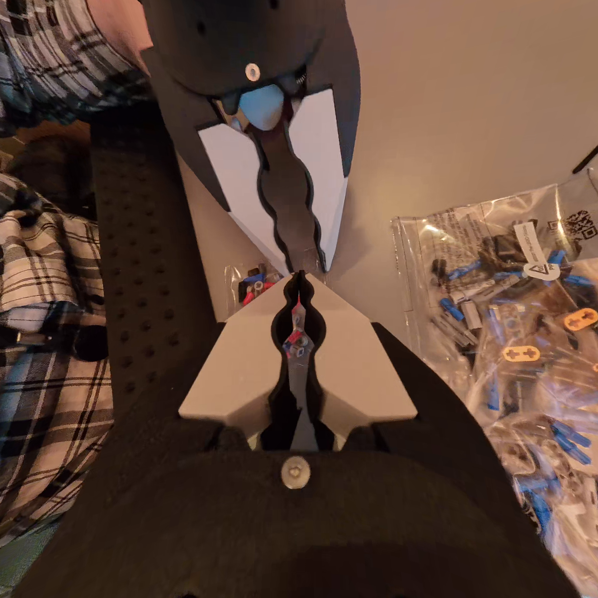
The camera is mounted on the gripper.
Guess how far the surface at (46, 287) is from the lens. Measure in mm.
181 mm
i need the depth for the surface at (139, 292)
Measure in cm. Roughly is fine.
22 cm
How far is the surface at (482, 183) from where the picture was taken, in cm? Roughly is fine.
17 cm
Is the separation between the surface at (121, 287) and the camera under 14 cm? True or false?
False
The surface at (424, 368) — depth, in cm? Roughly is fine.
8 cm
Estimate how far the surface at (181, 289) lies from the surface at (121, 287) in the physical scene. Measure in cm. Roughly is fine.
7 cm
